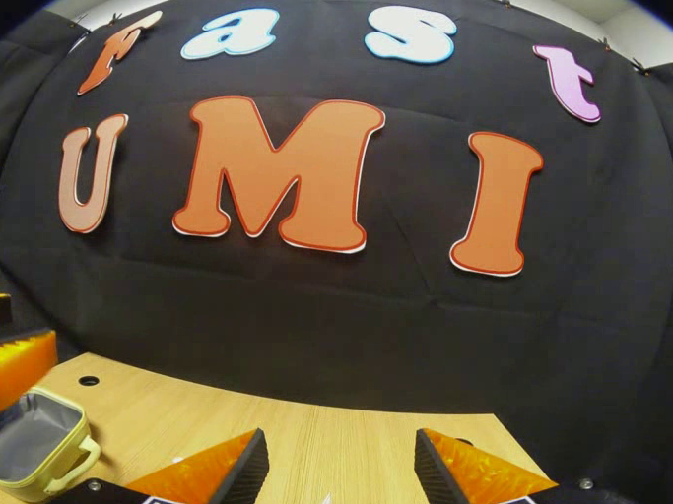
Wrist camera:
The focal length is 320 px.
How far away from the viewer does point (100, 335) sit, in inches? Around 24.0 in.
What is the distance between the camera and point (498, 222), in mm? Maybe 534 mm.
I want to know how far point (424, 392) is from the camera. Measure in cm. 58.6 cm from the camera.
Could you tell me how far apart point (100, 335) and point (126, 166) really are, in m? Somewhere around 0.467 m.
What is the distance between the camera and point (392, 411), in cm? 60.0 cm or so.
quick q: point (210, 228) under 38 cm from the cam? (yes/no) no
